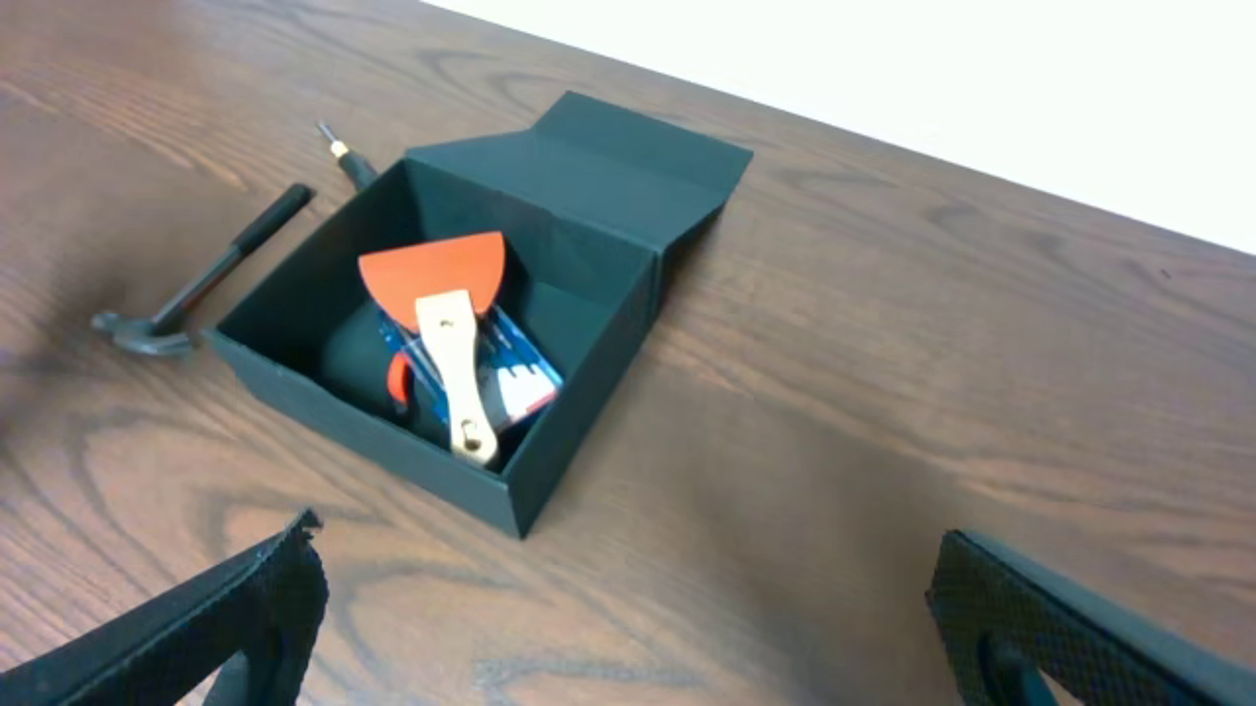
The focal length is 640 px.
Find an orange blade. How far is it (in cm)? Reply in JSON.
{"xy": [420, 271], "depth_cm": 41.9}
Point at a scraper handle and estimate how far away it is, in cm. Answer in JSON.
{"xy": [446, 314], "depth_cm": 39.6}
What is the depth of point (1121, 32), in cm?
47.7
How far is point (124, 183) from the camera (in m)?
0.526
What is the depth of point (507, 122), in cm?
60.4
